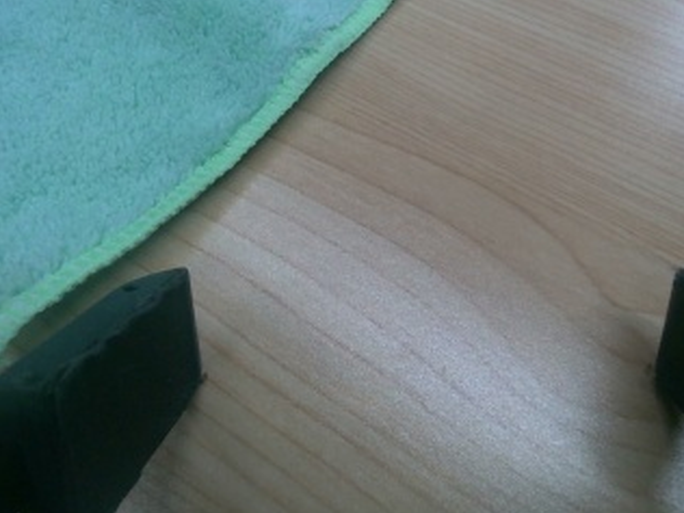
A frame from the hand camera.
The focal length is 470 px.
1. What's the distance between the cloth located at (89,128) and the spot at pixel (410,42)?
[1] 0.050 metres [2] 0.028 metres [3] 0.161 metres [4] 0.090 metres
4
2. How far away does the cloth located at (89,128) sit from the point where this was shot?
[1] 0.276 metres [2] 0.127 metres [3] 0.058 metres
2
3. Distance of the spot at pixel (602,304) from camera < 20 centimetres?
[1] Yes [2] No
1
